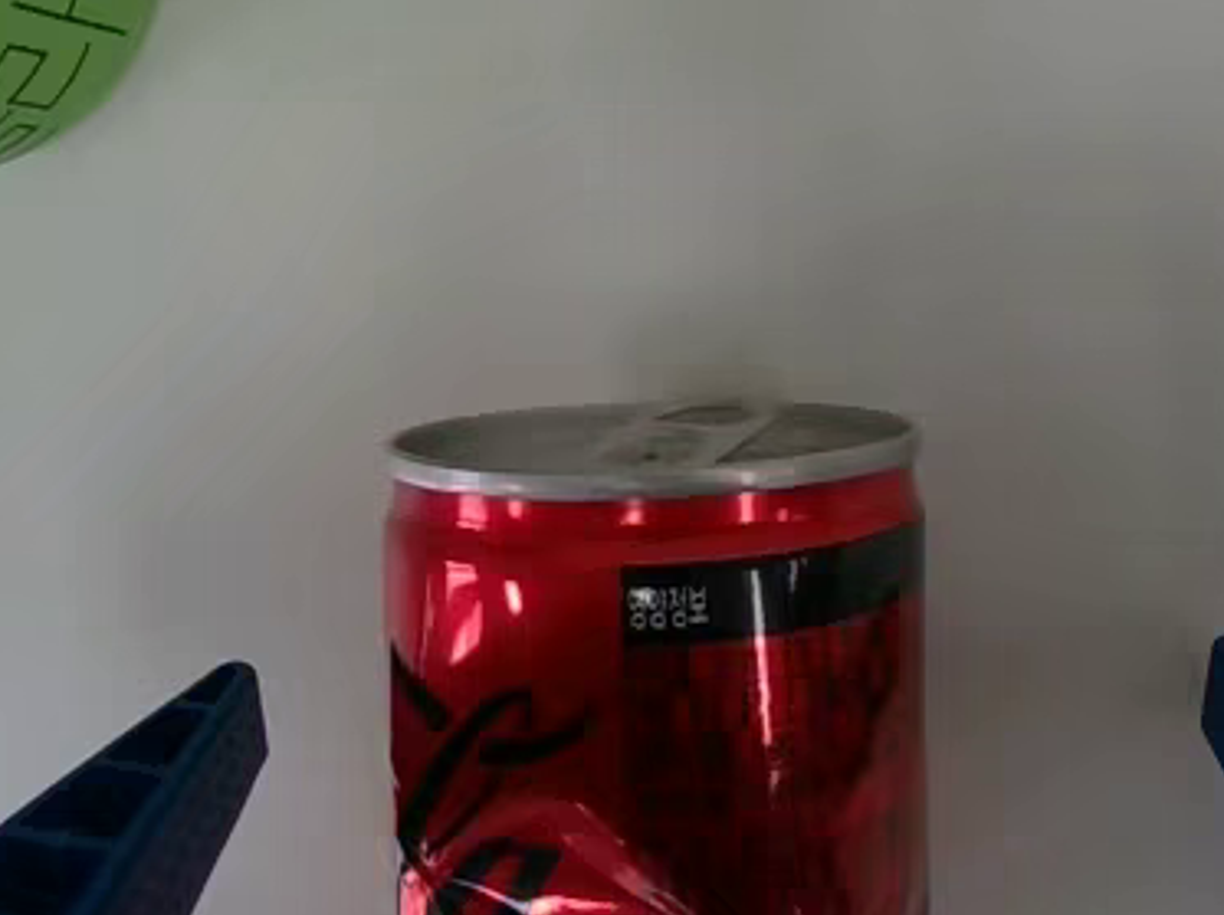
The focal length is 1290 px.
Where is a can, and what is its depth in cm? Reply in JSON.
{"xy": [661, 870], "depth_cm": 10.4}
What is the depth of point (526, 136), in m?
0.158
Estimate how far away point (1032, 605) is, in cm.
14.8
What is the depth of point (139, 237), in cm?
16.9
